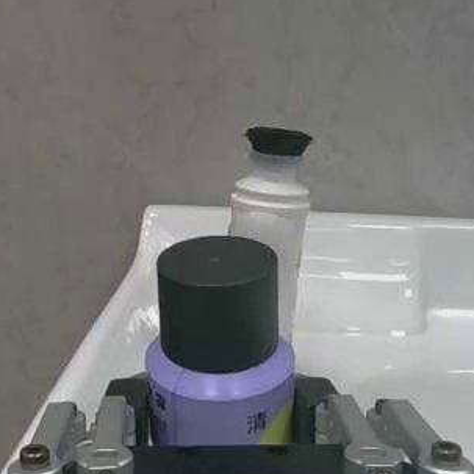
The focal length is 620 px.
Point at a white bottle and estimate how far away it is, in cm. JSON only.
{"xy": [269, 202], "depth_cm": 29.2}
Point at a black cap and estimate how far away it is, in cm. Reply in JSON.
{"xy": [280, 141], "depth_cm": 29.2}
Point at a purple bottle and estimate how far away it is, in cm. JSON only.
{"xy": [221, 366], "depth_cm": 17.9}
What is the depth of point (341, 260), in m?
0.466
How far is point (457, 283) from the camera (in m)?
0.467
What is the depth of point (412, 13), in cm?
44.9
